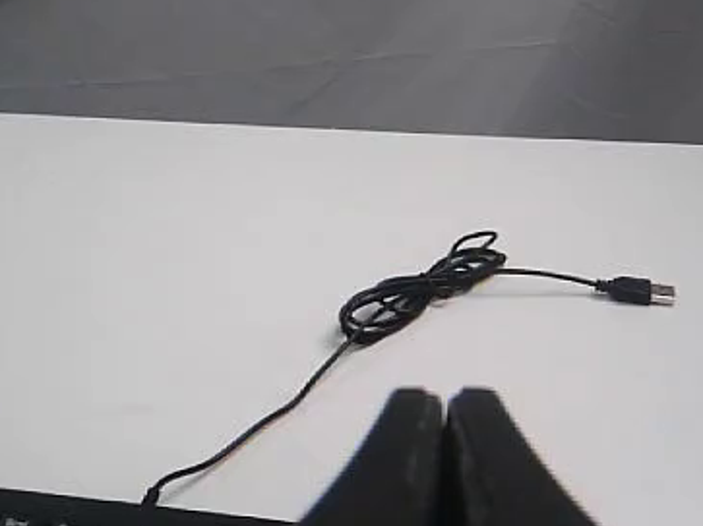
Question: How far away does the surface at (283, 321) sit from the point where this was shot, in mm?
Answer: Maybe 482mm.

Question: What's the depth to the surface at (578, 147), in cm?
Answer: The surface at (578, 147) sits about 64.6cm away.

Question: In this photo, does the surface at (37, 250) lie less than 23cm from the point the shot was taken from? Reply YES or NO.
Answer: NO

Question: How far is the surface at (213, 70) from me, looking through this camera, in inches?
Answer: Maybe 43.8in.

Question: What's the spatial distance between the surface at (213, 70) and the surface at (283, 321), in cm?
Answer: Approximately 68.9cm.

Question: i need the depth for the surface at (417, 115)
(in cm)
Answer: 110.9cm.

